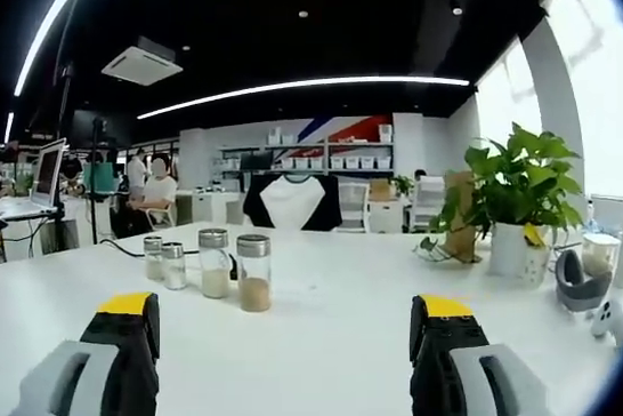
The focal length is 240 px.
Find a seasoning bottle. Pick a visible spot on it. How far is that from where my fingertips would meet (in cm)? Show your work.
Where the fingertips would meet: at (305, 287), depth ~ 12.8 cm
Seasoning bottle: at (253, 247), depth ~ 35.7 cm
Forward = object depth - fingertip depth = 35.7 - 12.8 = 22.9 cm
Right of the fingertips ~ -5.9 cm
Down from the fingertips ~ 3.3 cm
Total distance = sqrt(forward**2 + right**2 + down**2) = sqrt(22.9**2 + (-5.9)**2 + 3.3**2) = 23.9 cm
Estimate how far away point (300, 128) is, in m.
5.471
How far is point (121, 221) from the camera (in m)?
2.198
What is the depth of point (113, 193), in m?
1.638
